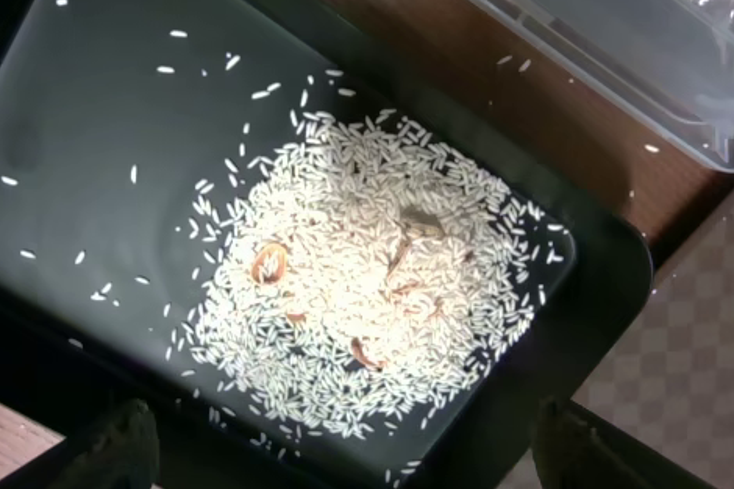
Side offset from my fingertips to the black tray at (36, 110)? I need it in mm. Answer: left: 123 millimeters
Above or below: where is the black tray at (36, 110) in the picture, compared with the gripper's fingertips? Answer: above
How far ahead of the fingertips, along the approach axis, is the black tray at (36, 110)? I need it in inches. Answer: 5.4 inches
